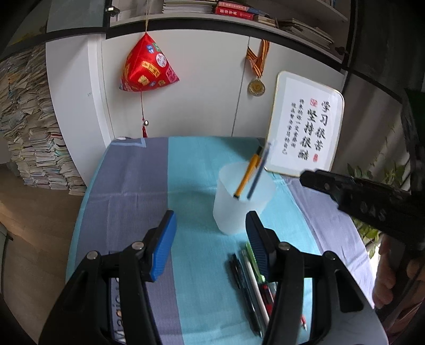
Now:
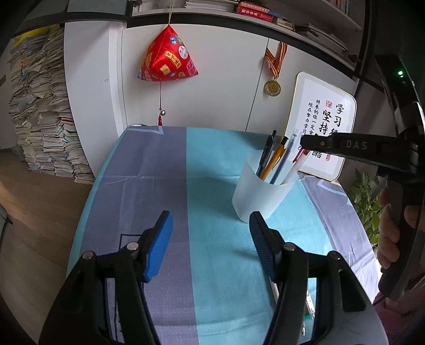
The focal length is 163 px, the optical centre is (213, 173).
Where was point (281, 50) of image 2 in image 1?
[264, 49]
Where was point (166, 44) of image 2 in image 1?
[143, 53]
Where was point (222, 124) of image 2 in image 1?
[208, 129]
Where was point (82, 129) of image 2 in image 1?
[71, 143]
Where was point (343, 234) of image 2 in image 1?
[332, 237]
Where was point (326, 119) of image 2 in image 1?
[311, 118]
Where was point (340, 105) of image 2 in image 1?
[327, 103]
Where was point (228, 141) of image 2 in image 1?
[211, 149]
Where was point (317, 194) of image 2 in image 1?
[305, 198]
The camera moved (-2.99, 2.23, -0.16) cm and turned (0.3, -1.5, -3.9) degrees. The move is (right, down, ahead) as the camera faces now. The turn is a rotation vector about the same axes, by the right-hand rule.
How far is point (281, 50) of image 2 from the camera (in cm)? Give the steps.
Match in image 1: (264, 49)
Lens distortion: too large to triangulate
Depth ≈ 42.9 cm
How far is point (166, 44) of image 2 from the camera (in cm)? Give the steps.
Match in image 1: (143, 53)
Lens distortion: too large to triangulate
Depth ≈ 33.9 cm
